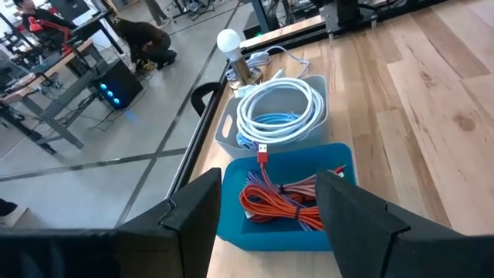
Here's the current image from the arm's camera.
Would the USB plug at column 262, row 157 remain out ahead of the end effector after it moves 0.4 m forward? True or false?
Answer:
False
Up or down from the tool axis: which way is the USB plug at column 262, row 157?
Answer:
Down
